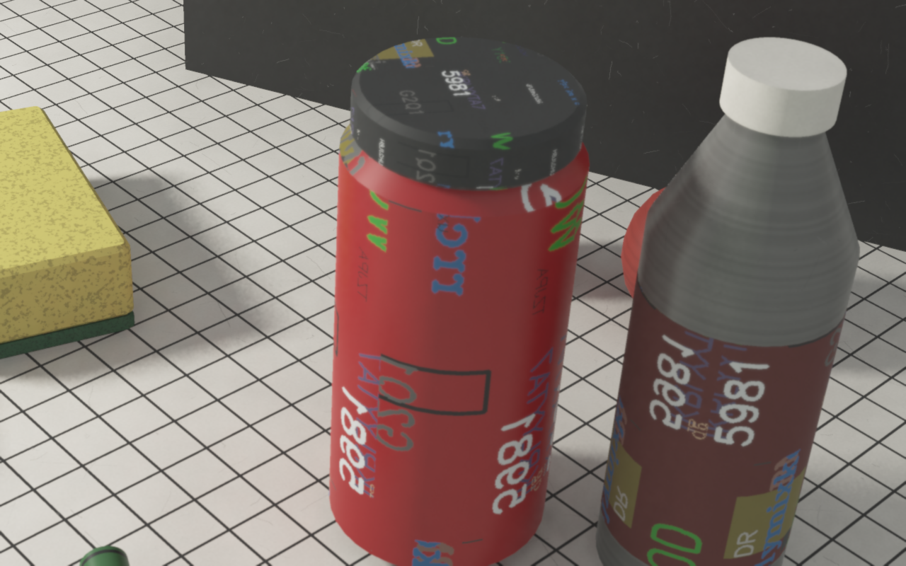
Does the bottle located at [733, 325] sit beyond the 40 in mark from the camera? Yes or no? Answer: No
Is the jar located at [452, 296] or pixel [524, 13] the nearer one? Answer: The jar located at [452, 296]
What's the distance to pixel [129, 561] from the camera position? Roughly is fine. Answer: ~19 in
Is pixel [558, 326] less than 8 in from the camera? Yes or no? Answer: No
Next, the distance between the bottle located at [733, 325] and the jar located at [452, 296]. Roughly is fine. Answer: ~3 in
Depth estimate for pixel [715, 39], please. Roughly is fine. Answer: ~25 in
Say the depth of pixel [665, 282]. Roughly is fine. Answer: ~16 in
Tell me how far into the scene pixel [425, 529] sits, measured from the camera. Roughly is fine. Answer: ~18 in
